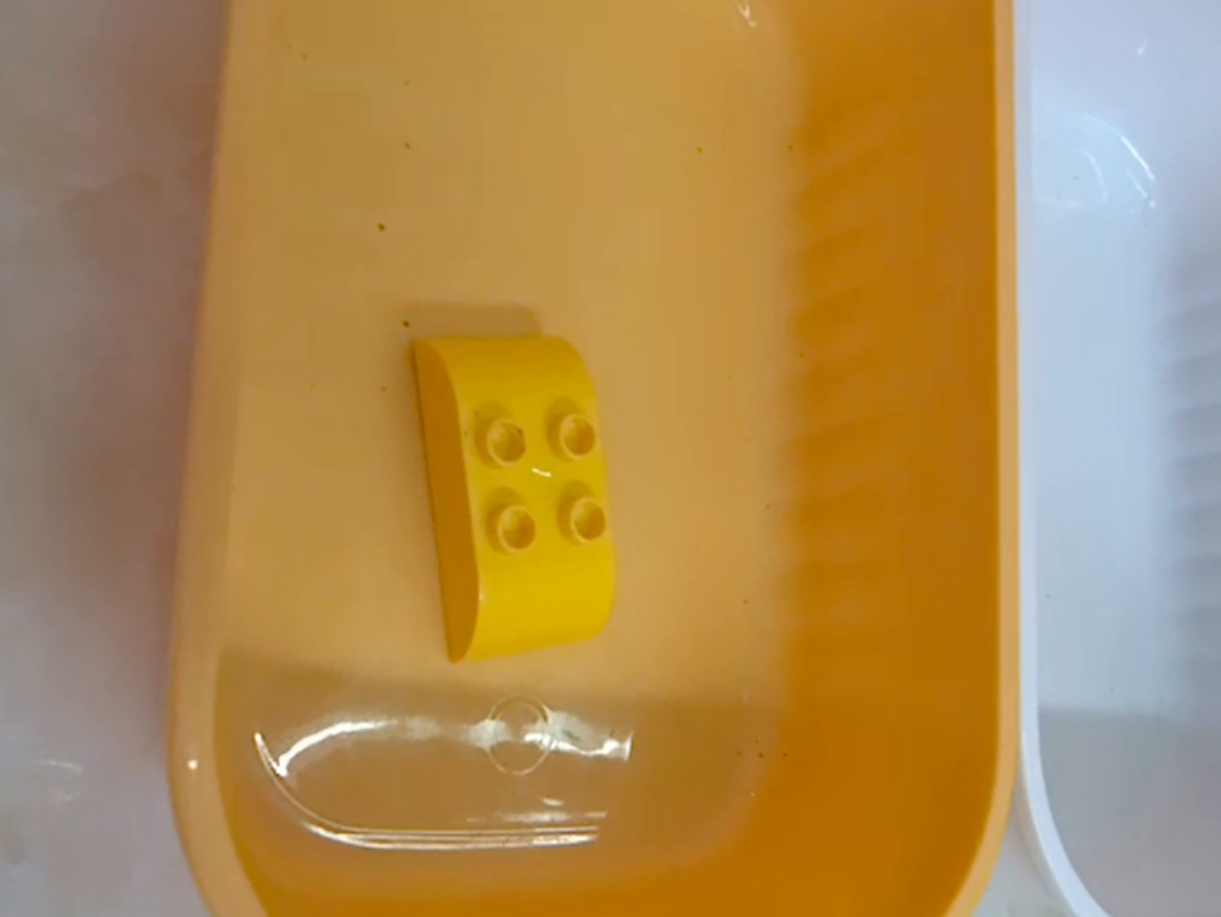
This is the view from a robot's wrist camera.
Q1. Image-space vertical direction of the yellow-orange plastic tub at pixel (617, 72) relative to the yellow brick at pixel (509, 413): up or down? Format: JSON
A1. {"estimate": "up"}

Q2. The yellow brick at pixel (509, 413) narrower than 2 cm? Format: JSON
A2. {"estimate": false}

